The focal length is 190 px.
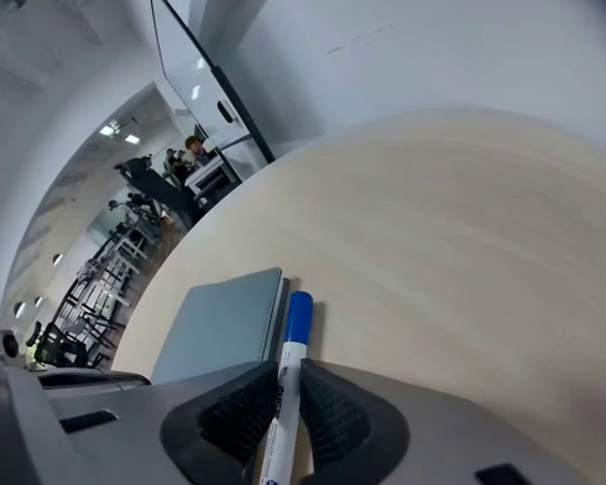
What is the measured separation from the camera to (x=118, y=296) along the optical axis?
2459 millimetres

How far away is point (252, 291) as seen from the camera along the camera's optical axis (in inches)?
6.53

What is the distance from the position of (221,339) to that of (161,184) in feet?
5.317

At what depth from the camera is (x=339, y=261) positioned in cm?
15.7

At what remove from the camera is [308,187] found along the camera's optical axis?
0.983 ft

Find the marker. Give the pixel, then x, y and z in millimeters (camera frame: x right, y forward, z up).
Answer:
(283,410), at (-10, 85, -99)

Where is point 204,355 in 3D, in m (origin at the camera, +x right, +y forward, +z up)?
(-0.086, 0.132, -0.098)

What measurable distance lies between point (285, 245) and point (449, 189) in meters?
0.182

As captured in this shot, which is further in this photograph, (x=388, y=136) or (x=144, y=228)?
(x=144, y=228)

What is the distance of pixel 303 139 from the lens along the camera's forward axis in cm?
114.7

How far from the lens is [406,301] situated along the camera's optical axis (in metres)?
0.108

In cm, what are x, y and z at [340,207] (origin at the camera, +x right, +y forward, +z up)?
(4.4, 21.6, 4.1)

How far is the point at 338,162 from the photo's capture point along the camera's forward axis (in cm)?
32.7

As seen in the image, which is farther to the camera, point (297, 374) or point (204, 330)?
point (204, 330)

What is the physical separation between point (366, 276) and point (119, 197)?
582.0 centimetres

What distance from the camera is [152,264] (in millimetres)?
3153

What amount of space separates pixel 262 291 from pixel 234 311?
0.111ft

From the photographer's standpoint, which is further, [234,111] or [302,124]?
[302,124]
